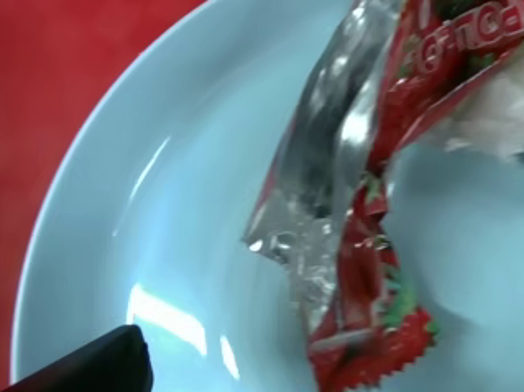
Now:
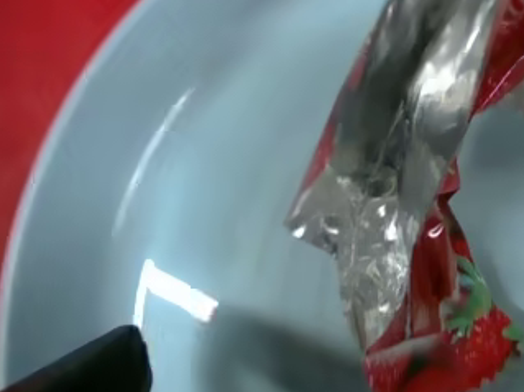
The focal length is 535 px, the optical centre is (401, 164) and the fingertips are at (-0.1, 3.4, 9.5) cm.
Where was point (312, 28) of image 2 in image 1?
[266, 88]
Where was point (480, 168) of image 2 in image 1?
[411, 195]
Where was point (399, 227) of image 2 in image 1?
[332, 243]
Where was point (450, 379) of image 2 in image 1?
[378, 363]
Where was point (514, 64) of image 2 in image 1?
[426, 111]
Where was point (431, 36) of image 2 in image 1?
[356, 92]
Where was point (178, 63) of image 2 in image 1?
[159, 116]
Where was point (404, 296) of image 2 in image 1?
[334, 295]
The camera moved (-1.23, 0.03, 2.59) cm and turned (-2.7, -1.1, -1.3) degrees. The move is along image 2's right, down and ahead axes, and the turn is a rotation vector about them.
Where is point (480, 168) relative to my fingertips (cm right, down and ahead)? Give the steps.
In image 1: (411, 195)
Lens distortion: small
With the camera's turn undone = (411, 195) rotated by (2.7, 1.1, 1.3) degrees = (421, 170)
Disparity in x = 421 - 480 = -59 px
Pixels from centre = 421 - 401 = 20 px
Depth = (focal length * move right - pixels from centre * move ahead) / disparity = (535 * (-1.23) - 20 * 2.59) / (-59) = (-658.05 - 51.8) / (-59) = -709.85 / (-59) = 12.0 cm
Right of the camera = (x - centre x) * depth / focal length = (480 - 401) * 12.0 / 535 = 1.8 cm
Down from the camera = (y - centre y) * depth / focal length = (168 - 164) * 12.0 / 535 = 0.1 cm
From the fingertips = (right, down, depth) - fingertips = (1.8, 0.1, 12.0) - (-0.1, 3.4, 9.5) = (1.9, -3.3, 2.5) cm
Between the fingers? no
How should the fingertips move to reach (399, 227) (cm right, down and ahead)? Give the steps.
In image 1: (332, 243)
Lens distortion: small
With the camera's turn undone = (332, 243) rotated by (2.7, 1.1, 1.3) degrees = (341, 216)
Disparity in x = 341 - 399 = -58 px
Pixels from centre = 341 - 401 = -60 px
Depth = (focal length * move right - pixels from centre * move ahead) / disparity = (535 * (-1.23) - (-60) * 2.59) / (-58) = (-658.05 - (-155.4)) / (-58) = -502.65 / (-58) = 8.7 cm
Right of the camera = (x - centre x) * depth / focal length = (399 - 401) * 8.7 / 535 = 0.0 cm
Down from the camera = (y - centre y) * depth / focal length = (227 - 164) * 8.7 / 535 = 1.0 cm
From the fingertips = (right, down, depth) - fingertips = (0.0, 1.0, 8.7) - (-0.1, 3.4, 9.5) = (0.1, -2.4, -0.8) cm
Between the fingers? no
